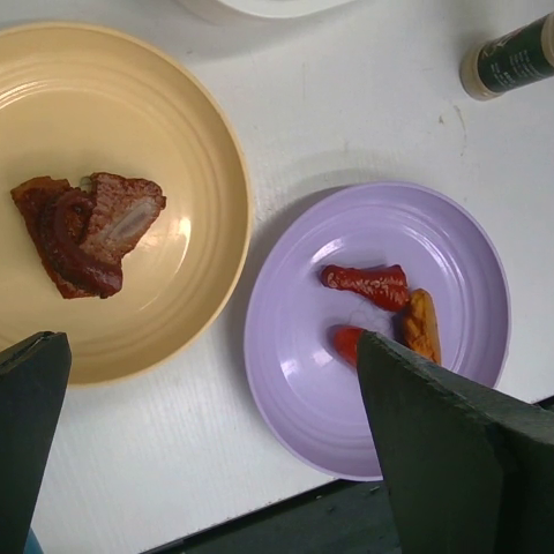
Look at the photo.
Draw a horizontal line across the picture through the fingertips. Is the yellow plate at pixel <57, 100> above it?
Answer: Yes.
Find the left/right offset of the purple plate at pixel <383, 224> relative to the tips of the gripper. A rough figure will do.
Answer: Right: 0.12 meters.
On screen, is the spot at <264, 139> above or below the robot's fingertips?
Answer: Above.
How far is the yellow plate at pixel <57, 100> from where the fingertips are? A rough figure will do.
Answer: 0.20 meters.
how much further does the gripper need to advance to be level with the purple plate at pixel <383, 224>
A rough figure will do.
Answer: 0.17 meters.
